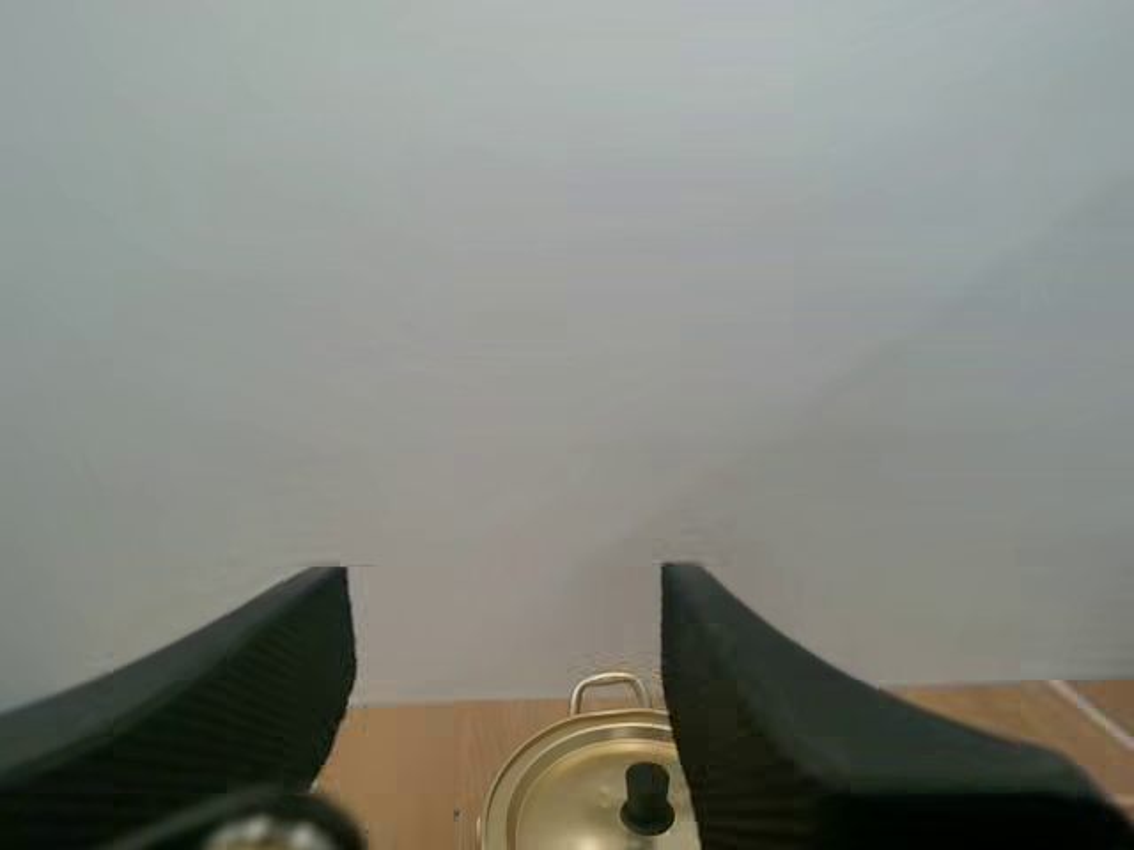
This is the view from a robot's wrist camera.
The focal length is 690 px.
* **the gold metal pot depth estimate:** 38.0 centimetres
